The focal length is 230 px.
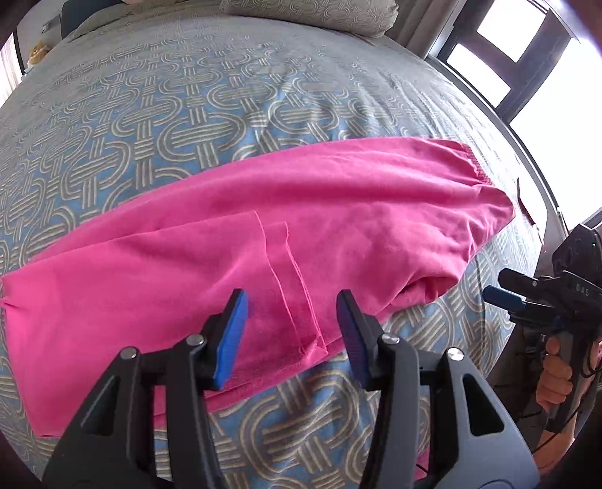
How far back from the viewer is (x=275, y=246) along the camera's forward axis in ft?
0.50

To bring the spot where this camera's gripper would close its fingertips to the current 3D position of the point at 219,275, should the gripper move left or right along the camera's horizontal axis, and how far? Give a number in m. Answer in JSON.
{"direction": "left", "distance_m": 0.044}

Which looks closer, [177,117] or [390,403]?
[390,403]

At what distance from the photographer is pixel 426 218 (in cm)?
19.1

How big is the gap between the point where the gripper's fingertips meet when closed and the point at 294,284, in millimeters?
16

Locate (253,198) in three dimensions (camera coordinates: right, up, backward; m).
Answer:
(-0.028, 0.030, -0.161)

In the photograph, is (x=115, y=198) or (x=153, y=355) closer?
(x=153, y=355)

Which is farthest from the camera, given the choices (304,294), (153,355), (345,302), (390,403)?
(304,294)

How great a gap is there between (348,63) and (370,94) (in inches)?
5.19

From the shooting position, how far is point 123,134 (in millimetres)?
173

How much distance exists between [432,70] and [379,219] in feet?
3.14

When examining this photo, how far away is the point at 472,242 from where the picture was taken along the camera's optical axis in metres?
0.19

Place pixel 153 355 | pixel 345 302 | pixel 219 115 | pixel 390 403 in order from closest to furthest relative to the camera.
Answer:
pixel 390 403
pixel 153 355
pixel 345 302
pixel 219 115

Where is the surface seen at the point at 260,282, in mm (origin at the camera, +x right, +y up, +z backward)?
(-19, -26, -141)

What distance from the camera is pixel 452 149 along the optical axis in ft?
0.87

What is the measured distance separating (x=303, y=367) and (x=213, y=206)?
11.9 cm

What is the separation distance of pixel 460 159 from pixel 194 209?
343 millimetres

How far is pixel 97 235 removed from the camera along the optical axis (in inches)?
4.80

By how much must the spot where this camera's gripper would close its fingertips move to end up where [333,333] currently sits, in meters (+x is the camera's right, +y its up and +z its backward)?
(0.025, -0.023, -0.004)

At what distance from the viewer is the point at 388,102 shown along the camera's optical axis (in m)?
0.31

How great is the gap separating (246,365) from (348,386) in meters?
0.07

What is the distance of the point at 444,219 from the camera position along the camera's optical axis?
196 millimetres

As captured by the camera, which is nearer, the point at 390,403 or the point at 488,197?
the point at 390,403

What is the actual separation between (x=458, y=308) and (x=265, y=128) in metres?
0.26

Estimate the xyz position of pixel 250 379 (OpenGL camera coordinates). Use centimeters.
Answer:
(-2.4, -8.1, -11.6)

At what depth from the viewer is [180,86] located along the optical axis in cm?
22.0

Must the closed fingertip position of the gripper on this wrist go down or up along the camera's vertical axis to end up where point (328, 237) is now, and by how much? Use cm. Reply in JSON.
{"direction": "up", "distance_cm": 3.6}
